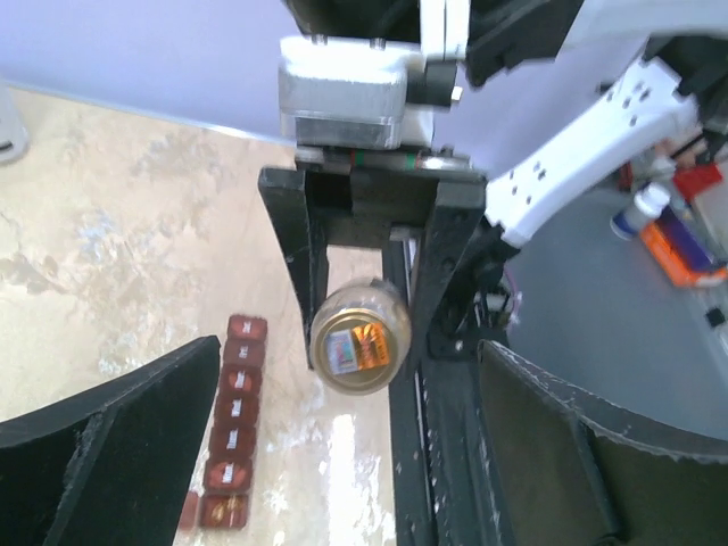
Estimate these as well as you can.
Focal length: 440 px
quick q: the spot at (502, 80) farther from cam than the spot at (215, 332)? Yes.
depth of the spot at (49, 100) 0.592 m.
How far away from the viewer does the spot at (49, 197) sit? 0.507 m.
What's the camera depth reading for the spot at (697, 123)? 0.377 m.
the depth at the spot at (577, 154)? 0.410 m.
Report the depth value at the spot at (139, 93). 0.657 m.
